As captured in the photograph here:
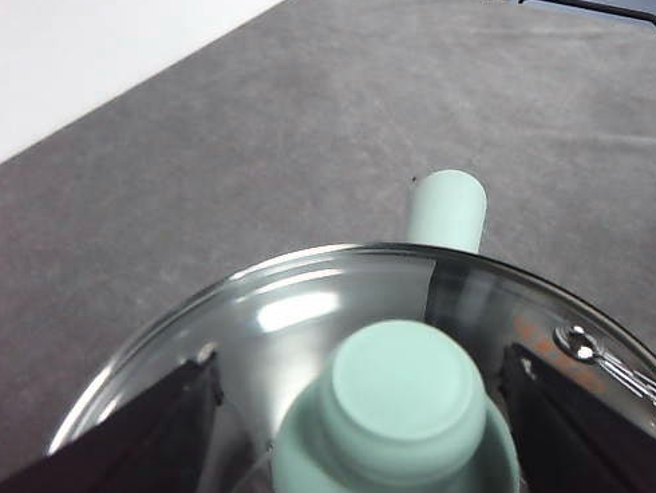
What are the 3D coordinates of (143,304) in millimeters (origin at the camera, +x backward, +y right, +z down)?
(-374, -110, 35)

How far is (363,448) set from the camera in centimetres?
10.1

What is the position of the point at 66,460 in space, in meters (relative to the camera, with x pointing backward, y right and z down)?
(-0.085, -0.035, 0.028)

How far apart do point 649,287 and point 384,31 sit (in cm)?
40.9

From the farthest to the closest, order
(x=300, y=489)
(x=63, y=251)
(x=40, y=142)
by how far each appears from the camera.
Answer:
1. (x=40, y=142)
2. (x=63, y=251)
3. (x=300, y=489)

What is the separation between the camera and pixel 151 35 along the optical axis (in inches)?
22.61

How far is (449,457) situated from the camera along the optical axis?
101mm

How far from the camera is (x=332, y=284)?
0.194m

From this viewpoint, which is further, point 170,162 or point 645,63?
point 645,63

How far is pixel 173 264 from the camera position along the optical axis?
39.9 cm

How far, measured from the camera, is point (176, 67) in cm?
60.1

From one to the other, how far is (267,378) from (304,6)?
615mm

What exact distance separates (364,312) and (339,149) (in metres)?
0.313

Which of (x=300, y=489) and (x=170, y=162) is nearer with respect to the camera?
(x=300, y=489)

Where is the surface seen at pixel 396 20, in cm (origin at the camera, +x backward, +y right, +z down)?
(-67.4, 7.8, -25.5)

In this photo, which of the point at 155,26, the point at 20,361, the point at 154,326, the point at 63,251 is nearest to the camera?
the point at 154,326

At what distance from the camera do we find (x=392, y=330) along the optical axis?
0.116 metres

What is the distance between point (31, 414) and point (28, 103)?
0.277 m

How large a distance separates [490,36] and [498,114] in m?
0.161

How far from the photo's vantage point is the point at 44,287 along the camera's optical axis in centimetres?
38.8

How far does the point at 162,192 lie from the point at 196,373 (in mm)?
364

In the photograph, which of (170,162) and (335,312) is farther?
(170,162)

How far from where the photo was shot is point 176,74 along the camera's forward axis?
592mm
